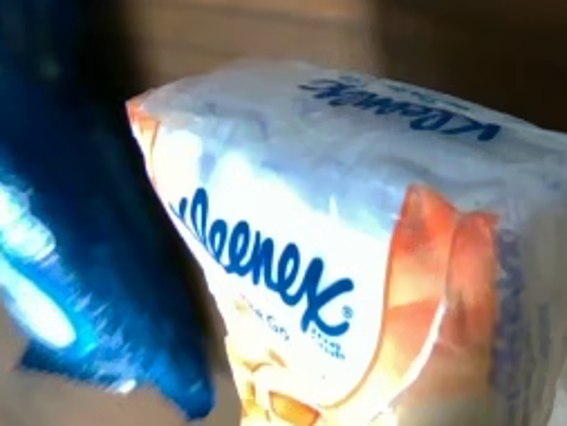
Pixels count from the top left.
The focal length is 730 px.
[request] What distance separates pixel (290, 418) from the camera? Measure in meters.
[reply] That's 0.085 m.
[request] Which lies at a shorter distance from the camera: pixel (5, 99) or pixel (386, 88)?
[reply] Pixel (386, 88) is closer to the camera.
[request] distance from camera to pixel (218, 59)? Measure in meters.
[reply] Around 0.134 m.
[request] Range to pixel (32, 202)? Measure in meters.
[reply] The camera is 0.149 m from pixel (32, 202).
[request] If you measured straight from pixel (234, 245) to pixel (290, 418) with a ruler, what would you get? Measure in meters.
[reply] ~0.024 m
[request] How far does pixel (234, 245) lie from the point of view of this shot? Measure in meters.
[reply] 0.075 m from the camera.
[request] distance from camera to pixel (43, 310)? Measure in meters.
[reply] It's about 0.173 m away.
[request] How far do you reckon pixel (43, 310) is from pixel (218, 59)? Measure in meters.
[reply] I get 0.074 m.
